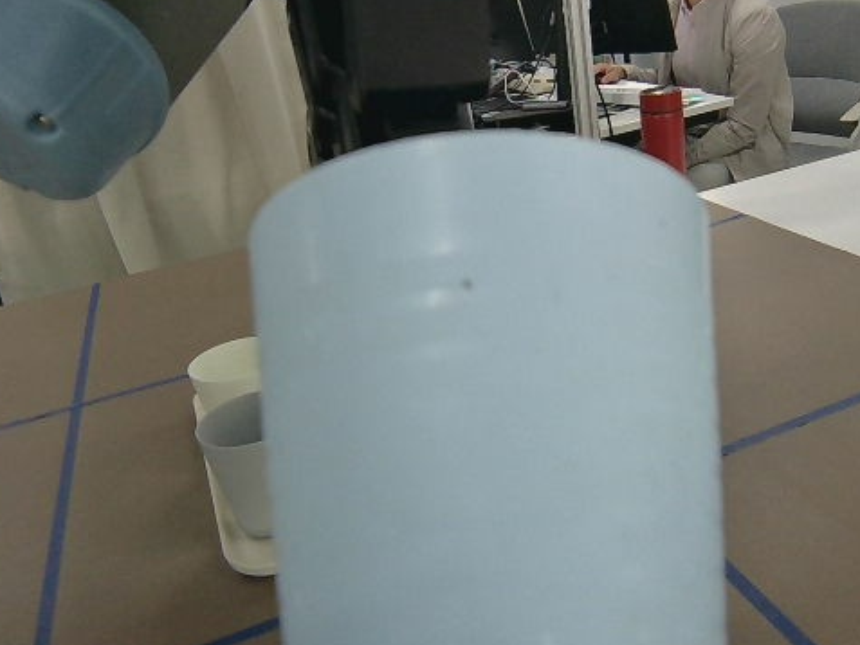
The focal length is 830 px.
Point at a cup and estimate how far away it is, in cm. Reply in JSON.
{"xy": [229, 436], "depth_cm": 59.3}
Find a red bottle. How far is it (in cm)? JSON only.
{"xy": [662, 107], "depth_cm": 123.8}
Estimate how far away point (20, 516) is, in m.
0.66
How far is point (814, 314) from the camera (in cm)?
78.6
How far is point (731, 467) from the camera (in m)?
0.59
